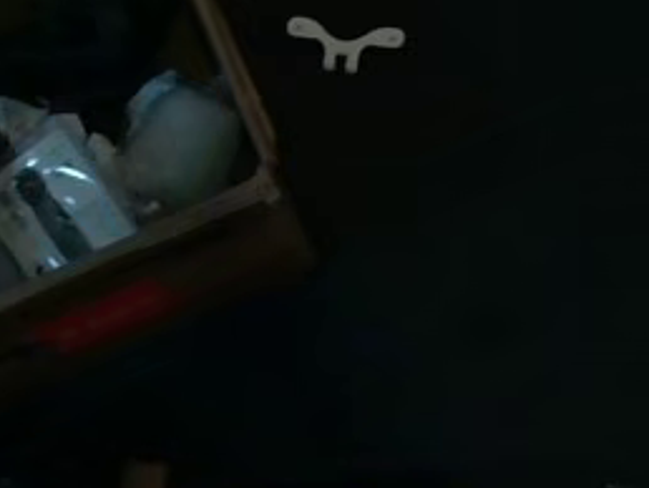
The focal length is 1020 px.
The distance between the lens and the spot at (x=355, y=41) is ninety-eight centimetres.
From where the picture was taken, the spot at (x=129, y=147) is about eighty-seven centimetres away.
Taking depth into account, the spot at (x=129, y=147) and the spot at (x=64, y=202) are nine centimetres apart.
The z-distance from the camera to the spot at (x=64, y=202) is eighty-one centimetres.
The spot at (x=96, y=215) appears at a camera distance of eighty centimetres.
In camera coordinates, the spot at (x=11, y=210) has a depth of eighty-three centimetres.
